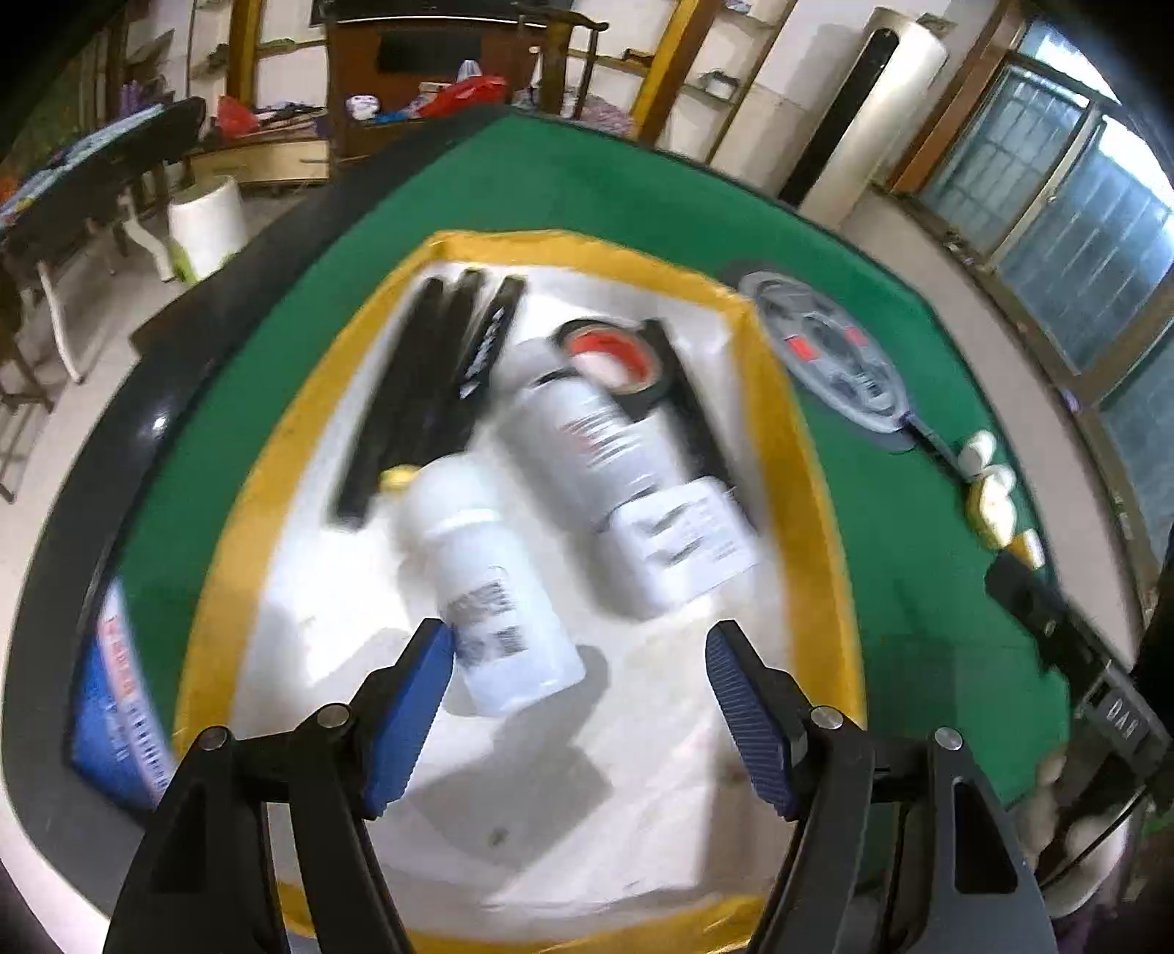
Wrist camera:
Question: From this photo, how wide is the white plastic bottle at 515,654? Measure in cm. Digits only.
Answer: 3.0

